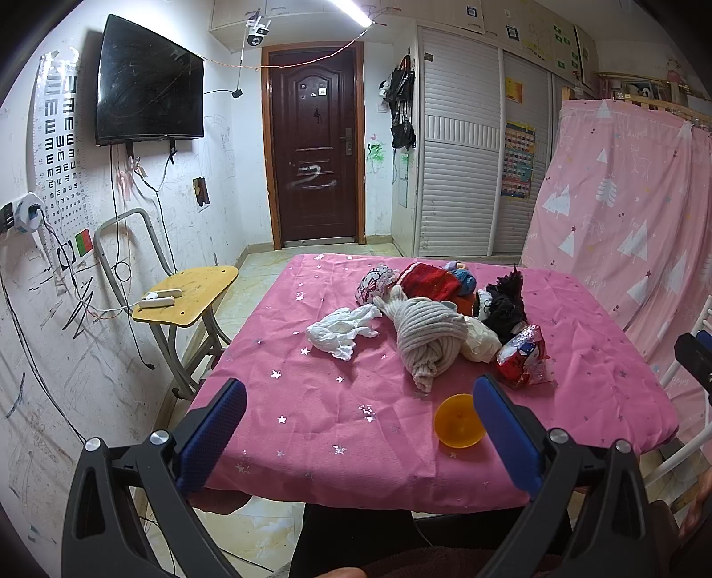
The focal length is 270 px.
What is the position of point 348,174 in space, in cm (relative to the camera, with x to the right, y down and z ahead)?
(-8.4, -119.4, 234.1)

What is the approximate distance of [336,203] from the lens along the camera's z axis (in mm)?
2479

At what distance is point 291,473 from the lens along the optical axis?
169mm

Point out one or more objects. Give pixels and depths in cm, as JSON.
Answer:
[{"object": "table", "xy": [311, 427], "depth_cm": 20.4}]

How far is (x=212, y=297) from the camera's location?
0.776 meters

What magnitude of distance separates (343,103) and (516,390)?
101.45 inches

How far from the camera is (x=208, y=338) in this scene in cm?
106.3

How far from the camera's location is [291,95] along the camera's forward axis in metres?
1.870

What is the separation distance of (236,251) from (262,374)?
2.247 m

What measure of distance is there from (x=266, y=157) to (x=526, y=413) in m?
2.576

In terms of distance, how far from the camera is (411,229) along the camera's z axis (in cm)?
206.7

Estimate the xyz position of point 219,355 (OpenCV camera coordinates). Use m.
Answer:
(-0.636, 0.242, 1.131)

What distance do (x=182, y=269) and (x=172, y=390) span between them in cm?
65.6

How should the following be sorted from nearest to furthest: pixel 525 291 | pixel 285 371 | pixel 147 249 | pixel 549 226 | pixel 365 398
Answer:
pixel 365 398
pixel 285 371
pixel 525 291
pixel 147 249
pixel 549 226

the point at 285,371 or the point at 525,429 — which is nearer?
the point at 525,429

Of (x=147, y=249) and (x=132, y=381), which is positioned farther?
(x=147, y=249)

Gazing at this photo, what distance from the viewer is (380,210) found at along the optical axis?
254.0cm

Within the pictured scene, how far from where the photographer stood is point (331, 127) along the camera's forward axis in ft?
6.848
